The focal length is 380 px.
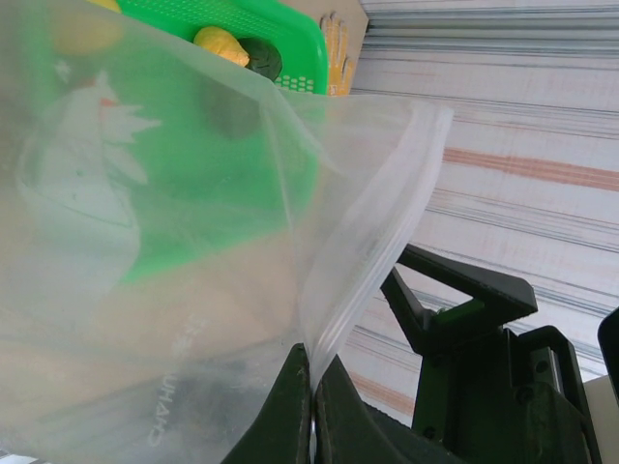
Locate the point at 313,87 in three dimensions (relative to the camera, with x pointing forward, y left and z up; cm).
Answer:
(52.7, -1.1, 19.9)

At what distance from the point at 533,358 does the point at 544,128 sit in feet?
2.25

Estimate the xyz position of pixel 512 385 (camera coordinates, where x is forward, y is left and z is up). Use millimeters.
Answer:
(159, -88, -66)

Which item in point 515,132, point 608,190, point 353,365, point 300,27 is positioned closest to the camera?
point 300,27

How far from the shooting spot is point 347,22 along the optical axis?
0.74m

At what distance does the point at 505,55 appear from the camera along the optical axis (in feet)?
2.42

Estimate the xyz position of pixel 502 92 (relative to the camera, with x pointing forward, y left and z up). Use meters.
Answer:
(0.738, -0.389, 0.271)

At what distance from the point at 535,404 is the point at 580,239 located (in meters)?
0.67

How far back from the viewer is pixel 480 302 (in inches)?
6.83

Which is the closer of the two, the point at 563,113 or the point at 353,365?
the point at 563,113

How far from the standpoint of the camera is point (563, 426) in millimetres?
133

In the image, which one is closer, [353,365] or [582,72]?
[582,72]

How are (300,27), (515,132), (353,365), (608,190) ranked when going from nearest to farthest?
1. (300,27)
2. (608,190)
3. (515,132)
4. (353,365)

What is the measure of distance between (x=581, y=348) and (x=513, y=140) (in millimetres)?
398

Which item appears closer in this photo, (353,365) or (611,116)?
(611,116)

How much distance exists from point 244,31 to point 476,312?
414mm

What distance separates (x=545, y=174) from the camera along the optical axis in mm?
699

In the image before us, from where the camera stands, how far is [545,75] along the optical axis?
70.6cm

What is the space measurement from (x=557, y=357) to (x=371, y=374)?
27.65 inches

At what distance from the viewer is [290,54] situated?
0.51m

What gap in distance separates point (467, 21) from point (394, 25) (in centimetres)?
15.3

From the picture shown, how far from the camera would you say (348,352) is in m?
0.84

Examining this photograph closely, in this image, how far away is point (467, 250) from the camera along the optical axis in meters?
0.75
